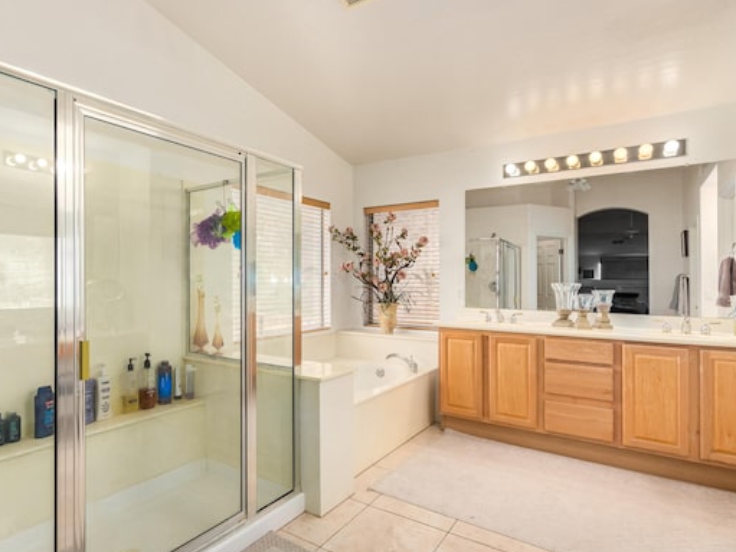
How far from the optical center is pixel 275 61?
10.00 feet

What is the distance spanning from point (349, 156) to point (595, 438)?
3179 mm

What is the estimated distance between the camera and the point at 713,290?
125 inches

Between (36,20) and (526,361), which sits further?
(526,361)

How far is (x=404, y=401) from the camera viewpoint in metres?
3.52

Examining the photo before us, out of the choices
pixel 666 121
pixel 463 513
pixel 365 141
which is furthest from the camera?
pixel 365 141

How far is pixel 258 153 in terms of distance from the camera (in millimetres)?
2305

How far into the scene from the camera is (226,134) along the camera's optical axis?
10.3ft

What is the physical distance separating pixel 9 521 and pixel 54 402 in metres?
0.46

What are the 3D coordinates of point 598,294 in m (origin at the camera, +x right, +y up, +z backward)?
(1.73, -0.14, -3.49)

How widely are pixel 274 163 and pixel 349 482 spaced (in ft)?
6.26

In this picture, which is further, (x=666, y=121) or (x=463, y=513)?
(x=666, y=121)

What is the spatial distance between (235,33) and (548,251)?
283cm

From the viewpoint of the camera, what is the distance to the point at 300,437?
2.49 metres

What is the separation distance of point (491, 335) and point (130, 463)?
261 cm

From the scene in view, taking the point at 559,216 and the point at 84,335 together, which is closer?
the point at 84,335

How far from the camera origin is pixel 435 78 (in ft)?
10.2

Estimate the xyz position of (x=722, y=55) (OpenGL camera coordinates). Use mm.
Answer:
(2011, 1255, -2699)

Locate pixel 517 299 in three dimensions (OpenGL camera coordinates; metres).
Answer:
(1.26, -0.20, -3.86)

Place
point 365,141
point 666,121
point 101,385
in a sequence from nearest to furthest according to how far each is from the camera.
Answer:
point 101,385 → point 666,121 → point 365,141

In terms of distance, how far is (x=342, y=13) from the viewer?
259 cm

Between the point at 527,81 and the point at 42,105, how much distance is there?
2795 mm

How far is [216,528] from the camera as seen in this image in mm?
2084
